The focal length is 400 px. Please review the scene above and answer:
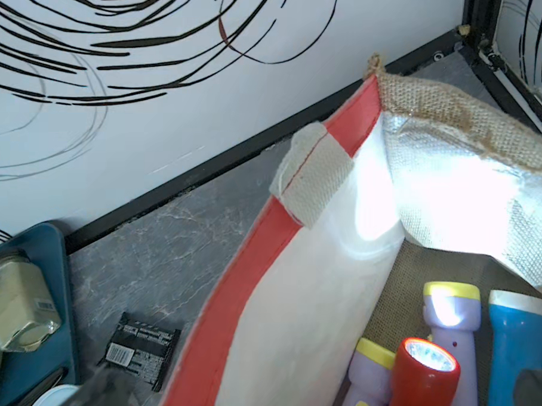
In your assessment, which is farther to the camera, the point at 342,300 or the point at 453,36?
the point at 453,36

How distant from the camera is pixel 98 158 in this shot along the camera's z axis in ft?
1.546

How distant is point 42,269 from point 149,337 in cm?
17.1

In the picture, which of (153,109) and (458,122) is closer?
(458,122)

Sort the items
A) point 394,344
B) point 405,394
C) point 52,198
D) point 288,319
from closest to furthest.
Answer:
point 288,319
point 405,394
point 394,344
point 52,198

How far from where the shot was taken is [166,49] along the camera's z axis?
1.244ft

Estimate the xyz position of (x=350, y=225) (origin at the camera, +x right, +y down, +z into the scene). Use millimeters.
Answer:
(54, 13, 261)

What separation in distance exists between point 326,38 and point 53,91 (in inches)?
10.50

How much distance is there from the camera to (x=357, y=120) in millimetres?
186

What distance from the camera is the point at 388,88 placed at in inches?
6.98

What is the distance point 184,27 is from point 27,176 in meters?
0.238

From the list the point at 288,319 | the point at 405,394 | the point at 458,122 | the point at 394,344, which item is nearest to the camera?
the point at 458,122

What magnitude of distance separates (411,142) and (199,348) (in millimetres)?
139

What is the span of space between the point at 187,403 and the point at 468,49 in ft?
1.482

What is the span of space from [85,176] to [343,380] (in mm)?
348

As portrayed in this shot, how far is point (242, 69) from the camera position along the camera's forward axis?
420 millimetres

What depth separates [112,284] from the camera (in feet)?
1.589

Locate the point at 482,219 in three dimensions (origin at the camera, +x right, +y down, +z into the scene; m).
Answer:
(0.141, 0.010, 0.252)

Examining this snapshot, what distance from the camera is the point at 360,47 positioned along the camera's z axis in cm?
43.5

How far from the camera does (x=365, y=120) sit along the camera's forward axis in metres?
0.189

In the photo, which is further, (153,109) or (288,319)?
(153,109)

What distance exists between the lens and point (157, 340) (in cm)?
42.8

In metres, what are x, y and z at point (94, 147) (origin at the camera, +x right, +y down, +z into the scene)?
(-0.185, -0.058, 0.457)
